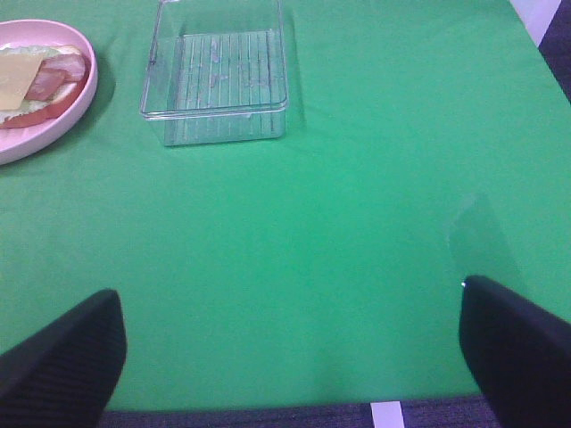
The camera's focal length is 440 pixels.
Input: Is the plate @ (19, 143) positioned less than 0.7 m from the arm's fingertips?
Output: yes
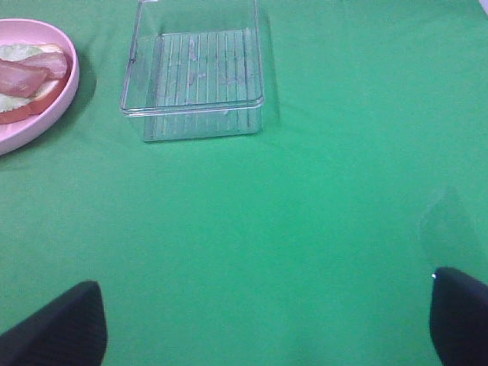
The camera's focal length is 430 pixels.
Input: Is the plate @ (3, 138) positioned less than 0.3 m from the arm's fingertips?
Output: no
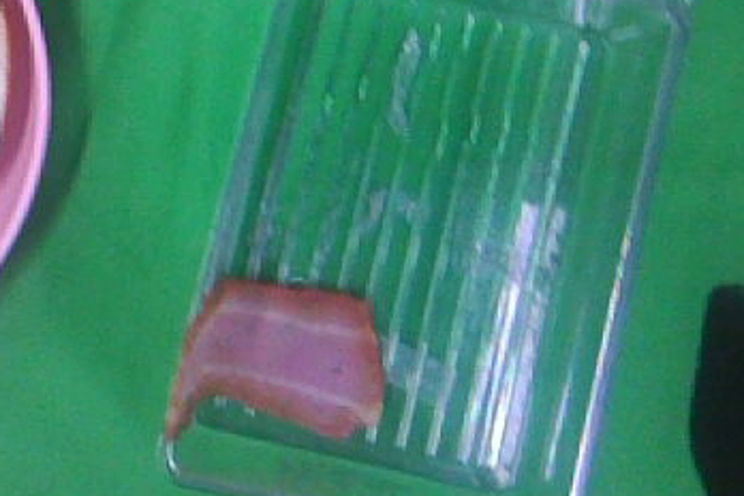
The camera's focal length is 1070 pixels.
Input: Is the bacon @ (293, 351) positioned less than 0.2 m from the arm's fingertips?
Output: no
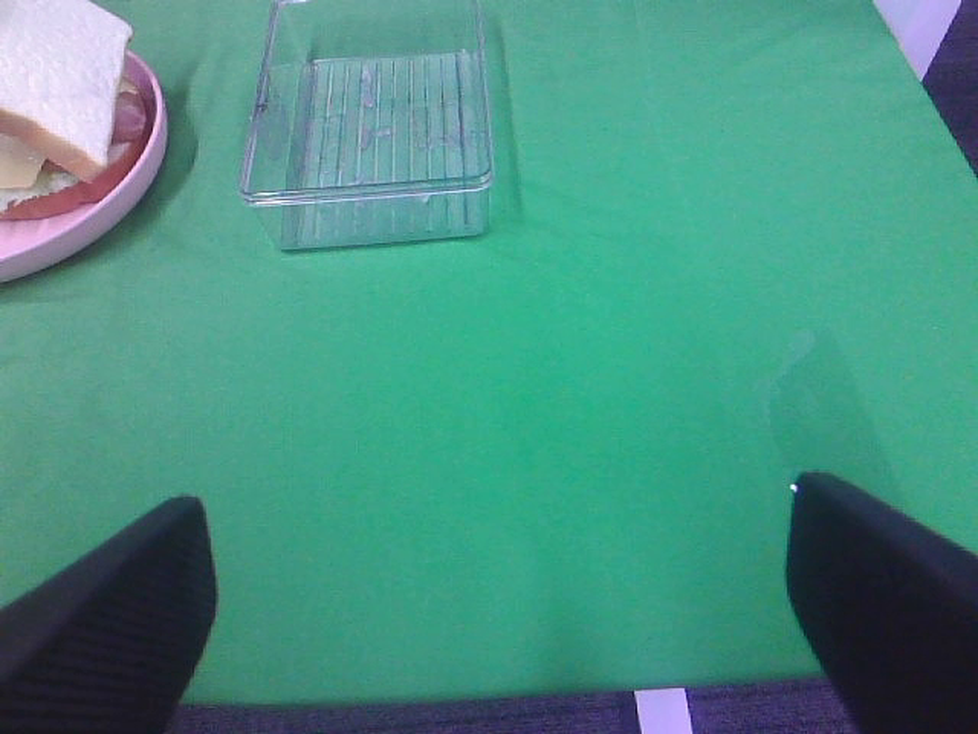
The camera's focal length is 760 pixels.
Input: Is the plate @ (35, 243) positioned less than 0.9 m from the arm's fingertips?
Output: yes
